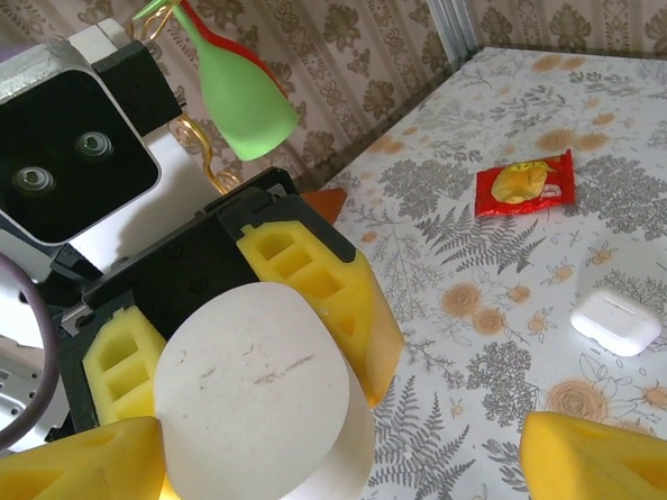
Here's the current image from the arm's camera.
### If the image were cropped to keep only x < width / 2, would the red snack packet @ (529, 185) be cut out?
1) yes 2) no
1) yes

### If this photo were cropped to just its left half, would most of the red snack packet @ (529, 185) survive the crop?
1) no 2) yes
1) no

